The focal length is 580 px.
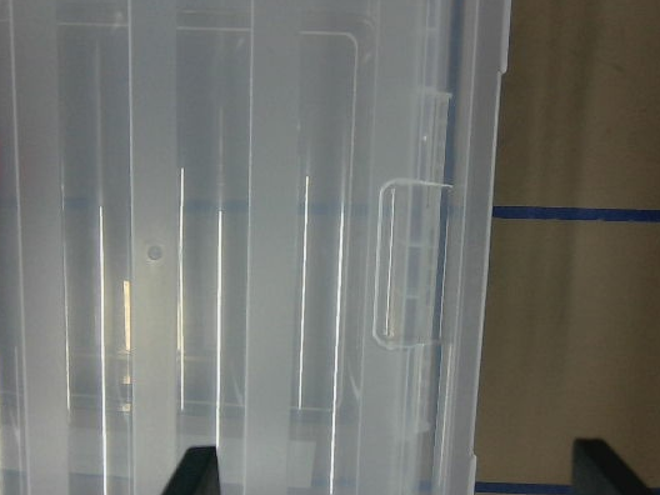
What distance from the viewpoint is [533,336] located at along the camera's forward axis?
480mm

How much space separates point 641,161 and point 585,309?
0.127m

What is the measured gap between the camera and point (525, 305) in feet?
1.564

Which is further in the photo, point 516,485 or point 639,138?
point 516,485

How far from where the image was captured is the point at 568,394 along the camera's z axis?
1.593 feet

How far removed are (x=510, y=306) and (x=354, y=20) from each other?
260 mm

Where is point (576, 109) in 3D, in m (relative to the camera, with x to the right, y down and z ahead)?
(0.194, -0.109, 0.451)

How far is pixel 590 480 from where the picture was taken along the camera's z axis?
0.434 feet

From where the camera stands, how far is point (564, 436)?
19.34 inches

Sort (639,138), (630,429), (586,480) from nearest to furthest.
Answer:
(586,480)
(639,138)
(630,429)

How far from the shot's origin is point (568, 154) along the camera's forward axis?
457 millimetres

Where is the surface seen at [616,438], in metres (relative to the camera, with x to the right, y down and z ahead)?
(0.245, 0.163, 0.489)

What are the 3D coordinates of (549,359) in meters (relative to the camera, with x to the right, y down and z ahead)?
(0.184, 0.094, 0.482)

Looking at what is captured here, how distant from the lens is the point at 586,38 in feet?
1.454

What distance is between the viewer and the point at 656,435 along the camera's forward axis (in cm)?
48.6

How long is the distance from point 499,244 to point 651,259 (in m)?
0.125

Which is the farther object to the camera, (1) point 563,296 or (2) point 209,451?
(1) point 563,296

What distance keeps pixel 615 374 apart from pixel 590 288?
78mm

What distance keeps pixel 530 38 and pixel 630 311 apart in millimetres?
236

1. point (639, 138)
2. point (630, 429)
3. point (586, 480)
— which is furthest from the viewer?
point (630, 429)

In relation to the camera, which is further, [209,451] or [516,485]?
[516,485]

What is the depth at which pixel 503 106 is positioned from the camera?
0.455 metres

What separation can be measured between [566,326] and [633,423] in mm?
104
